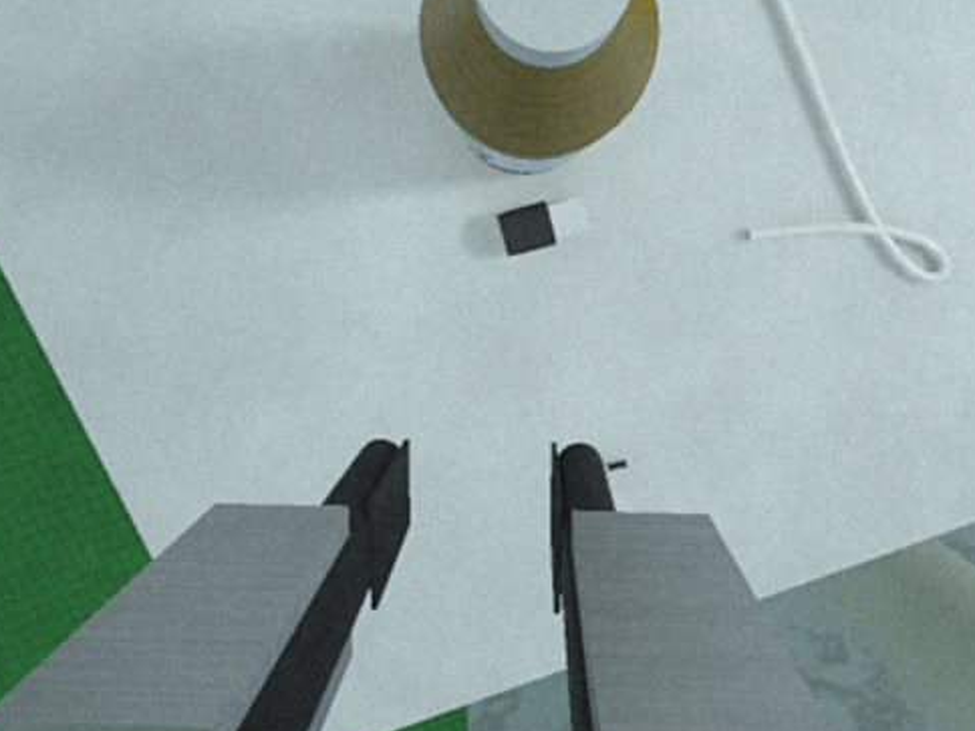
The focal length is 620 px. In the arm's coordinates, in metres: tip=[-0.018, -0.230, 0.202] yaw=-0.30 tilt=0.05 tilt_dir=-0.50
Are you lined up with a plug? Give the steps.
Plug: at (540, 224)
Spot straight below the gripper: (492, 330)
Error right in the image ≈ 0.020 m
Error up in the image ≈ 0.047 m
Image right, in the arm's axes = (cos(yaw), sin(yaw)) = (cos(-0.30), sin(-0.30)) = (0.955, -0.296)
Image up, in the arm's axes = (-sin(yaw), cos(yaw)) = (0.296, 0.955)
Move = error right × image right + error up × image up = 0.020 × (0.955, -0.296) + 0.047 × (0.296, 0.955) = (0.033, 0.039) m
New position = tip + move = (-0.018, -0.230) + (0.033, 0.039) = (0.015, -0.191) m
Distance to move = √(0.033² + 0.039²) = 0.051 m
Lined up (within 0.02 m)? 0.051 ≥ 0.02, so no
